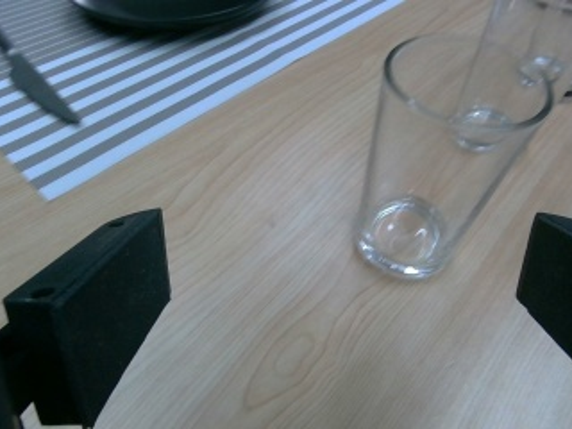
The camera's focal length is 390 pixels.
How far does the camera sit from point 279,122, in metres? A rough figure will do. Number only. 0.30
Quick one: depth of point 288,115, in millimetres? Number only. 301
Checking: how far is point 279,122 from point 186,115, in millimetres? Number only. 71
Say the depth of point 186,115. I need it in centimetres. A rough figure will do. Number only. 30
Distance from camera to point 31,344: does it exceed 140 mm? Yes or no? No
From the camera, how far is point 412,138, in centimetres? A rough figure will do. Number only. 14
